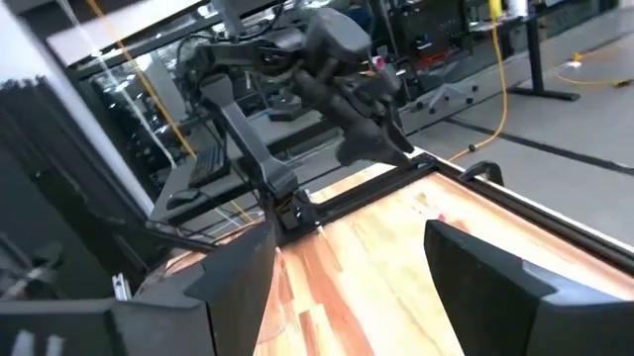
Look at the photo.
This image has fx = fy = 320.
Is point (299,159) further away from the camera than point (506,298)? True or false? True
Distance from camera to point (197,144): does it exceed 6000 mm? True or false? False
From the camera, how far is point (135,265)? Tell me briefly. Around 672 mm.
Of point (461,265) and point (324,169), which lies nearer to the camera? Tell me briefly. Point (461,265), by the look of it.
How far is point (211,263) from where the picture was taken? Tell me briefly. That's 73 mm.
